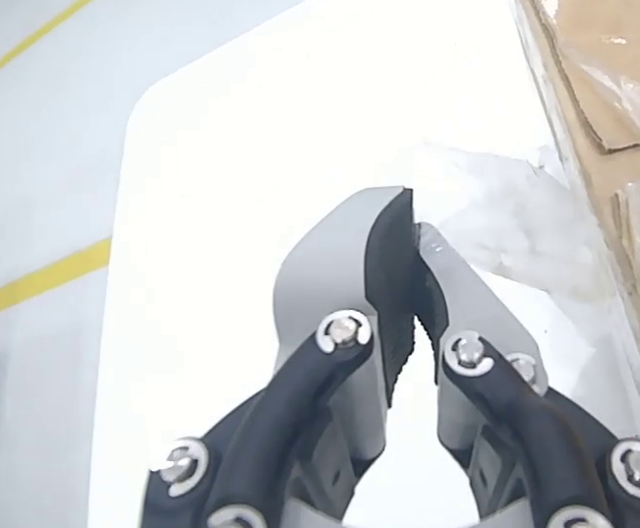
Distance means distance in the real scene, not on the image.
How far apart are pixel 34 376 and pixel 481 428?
1.830m

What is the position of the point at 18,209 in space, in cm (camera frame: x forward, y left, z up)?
(202.2, 117.0, 21.5)

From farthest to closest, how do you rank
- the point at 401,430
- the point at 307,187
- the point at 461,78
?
1. the point at 307,187
2. the point at 461,78
3. the point at 401,430

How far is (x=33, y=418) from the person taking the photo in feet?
5.189

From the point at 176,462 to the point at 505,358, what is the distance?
0.200 ft

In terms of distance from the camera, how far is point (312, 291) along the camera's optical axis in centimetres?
10.4

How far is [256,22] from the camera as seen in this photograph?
61.61 inches

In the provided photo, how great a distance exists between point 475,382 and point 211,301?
1.204ft

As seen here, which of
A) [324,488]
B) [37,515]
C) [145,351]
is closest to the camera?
[324,488]

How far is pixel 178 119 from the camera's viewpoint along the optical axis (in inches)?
21.09

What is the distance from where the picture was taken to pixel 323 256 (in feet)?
0.358

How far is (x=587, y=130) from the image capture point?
10.41 inches

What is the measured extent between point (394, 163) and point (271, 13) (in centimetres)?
140.4

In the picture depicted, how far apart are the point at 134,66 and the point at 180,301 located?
5.716ft

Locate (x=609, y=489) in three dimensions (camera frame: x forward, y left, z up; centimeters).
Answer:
(6.6, -4.4, -3.5)

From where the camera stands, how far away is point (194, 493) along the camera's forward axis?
0.254 feet

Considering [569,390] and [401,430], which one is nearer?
[569,390]

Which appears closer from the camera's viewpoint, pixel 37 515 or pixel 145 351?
pixel 145 351

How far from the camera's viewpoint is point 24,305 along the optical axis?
1793mm

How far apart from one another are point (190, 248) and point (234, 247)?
2.20 inches

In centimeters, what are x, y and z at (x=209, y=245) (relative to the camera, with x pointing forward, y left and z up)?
(45.1, 9.8, 1.8)

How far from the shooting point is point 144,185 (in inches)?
21.03

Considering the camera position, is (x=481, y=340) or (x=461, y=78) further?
(x=461, y=78)
